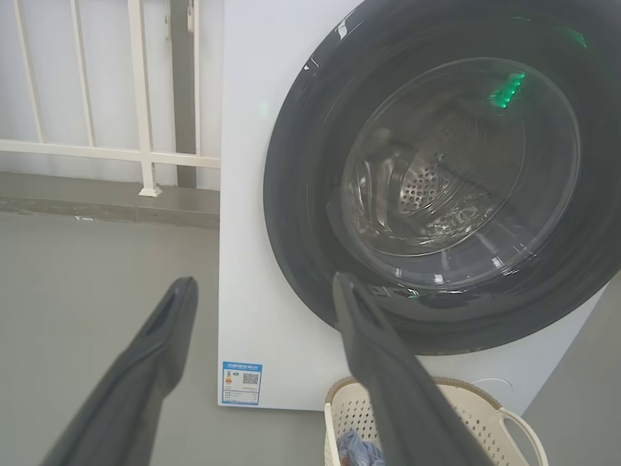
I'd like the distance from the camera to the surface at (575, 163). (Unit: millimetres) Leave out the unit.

444

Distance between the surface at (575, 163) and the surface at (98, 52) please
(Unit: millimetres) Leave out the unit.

1219

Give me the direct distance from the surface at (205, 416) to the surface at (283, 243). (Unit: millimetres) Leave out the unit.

381

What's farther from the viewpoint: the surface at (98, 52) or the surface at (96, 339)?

surface at (98, 52)

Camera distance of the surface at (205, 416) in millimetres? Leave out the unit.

599

